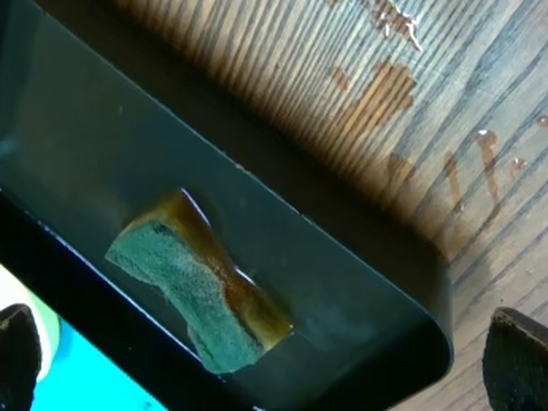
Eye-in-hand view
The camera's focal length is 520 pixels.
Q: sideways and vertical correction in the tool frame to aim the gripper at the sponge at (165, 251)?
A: Left: 4.7 centimetres, down: 8.2 centimetres
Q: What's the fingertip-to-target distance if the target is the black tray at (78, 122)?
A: About 20.9 centimetres
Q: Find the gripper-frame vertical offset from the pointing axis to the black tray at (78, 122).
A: Down: 3.2 centimetres
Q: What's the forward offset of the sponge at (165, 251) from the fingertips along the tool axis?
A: About 13.8 centimetres
